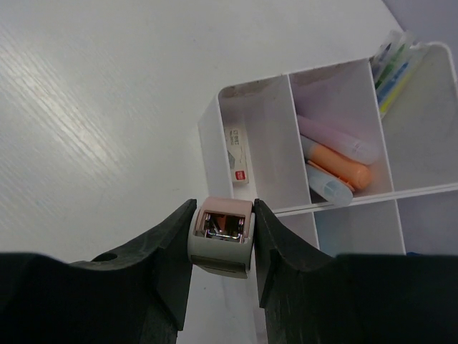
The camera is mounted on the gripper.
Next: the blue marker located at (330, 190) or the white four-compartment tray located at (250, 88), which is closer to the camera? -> the blue marker
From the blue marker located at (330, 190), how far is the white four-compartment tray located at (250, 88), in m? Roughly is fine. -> 0.09 m
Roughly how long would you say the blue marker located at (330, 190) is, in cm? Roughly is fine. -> 3 cm
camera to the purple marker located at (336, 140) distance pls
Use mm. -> 201 mm
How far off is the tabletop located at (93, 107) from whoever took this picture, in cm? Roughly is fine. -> 24 cm
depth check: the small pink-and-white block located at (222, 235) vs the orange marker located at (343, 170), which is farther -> the orange marker
